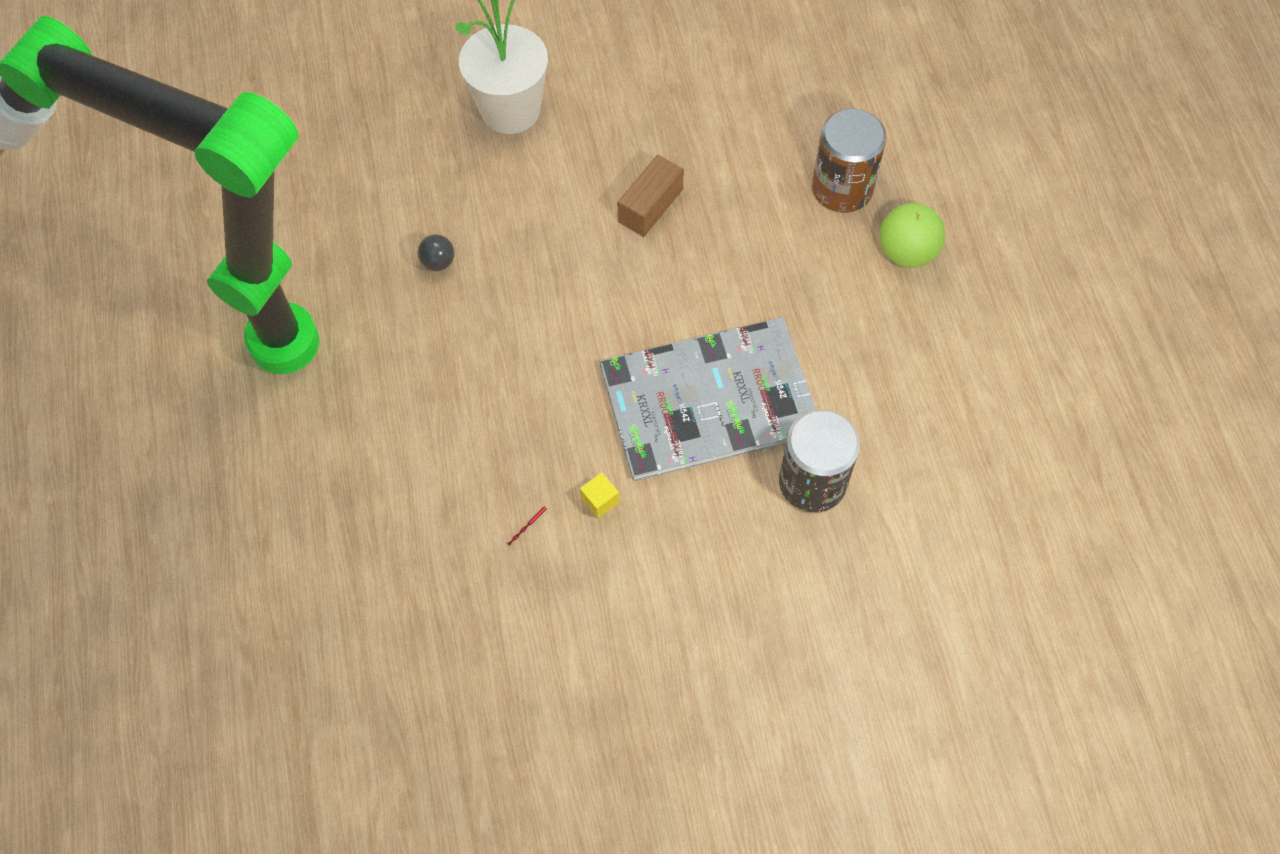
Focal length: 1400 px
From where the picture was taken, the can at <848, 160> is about 157 cm away.
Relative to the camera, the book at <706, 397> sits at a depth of 155 cm.
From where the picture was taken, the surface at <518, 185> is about 169 cm away.
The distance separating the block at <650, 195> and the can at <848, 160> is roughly 23 cm.
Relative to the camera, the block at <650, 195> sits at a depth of 163 cm.
